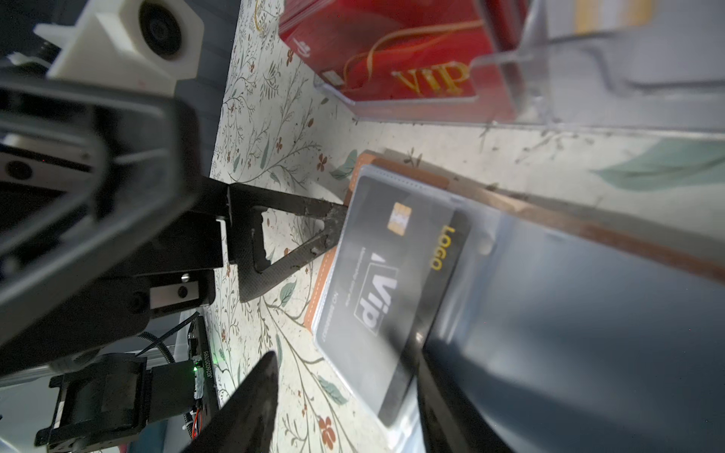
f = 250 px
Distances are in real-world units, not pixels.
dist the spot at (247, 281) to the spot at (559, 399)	0.138 m
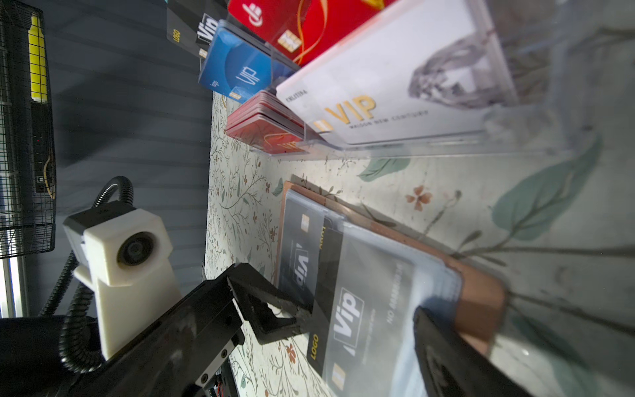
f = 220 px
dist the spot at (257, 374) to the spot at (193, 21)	0.338 m
